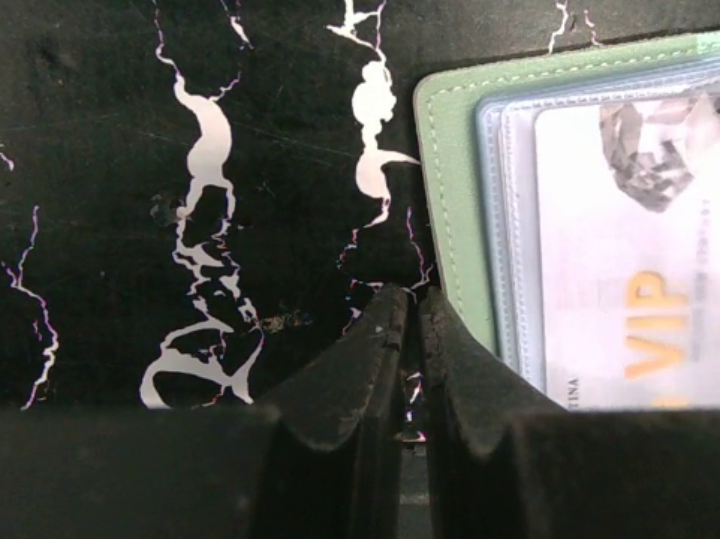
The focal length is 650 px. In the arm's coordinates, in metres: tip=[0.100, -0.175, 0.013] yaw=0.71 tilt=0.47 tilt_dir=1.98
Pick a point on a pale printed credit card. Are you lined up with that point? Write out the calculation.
Pale printed credit card: pixel (681, 178)
Going straight down, the gripper lands at: (409, 297)
Gap right in the image ≈ 0.054 m
Gap up in the image ≈ 0.033 m
Image right, in the arm's axes = (cos(yaw), sin(yaw)) = (cos(0.71), sin(0.71)) = (0.758, 0.652)
Image up, in the arm's axes = (-sin(yaw), cos(yaw)) = (-0.652, 0.758)
Move = gap right · image right + gap up · image up = 0.054 · (0.758, 0.652) + 0.033 · (-0.652, 0.758) = (0.019, 0.060) m
New position = tip + move = (0.100, -0.175) + (0.019, 0.060) = (0.119, -0.115) m
Length of the move = √(0.019² + 0.060²) = 0.063 m
Lined up (within 0.02 m)? 0.063 ≥ 0.02, so no
